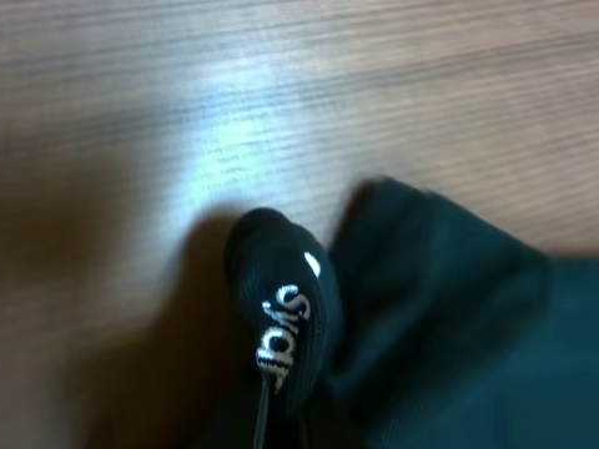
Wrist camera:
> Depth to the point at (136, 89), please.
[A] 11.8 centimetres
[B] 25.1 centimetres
[A]
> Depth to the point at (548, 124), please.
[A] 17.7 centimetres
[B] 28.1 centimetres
[A]
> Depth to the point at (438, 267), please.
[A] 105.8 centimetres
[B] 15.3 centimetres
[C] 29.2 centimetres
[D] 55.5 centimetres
[B]
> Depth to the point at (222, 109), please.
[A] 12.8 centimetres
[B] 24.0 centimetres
[A]
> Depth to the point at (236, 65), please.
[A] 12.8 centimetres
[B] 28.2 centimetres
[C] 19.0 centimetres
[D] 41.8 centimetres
[A]
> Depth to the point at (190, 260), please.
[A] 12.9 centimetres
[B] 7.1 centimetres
[A]
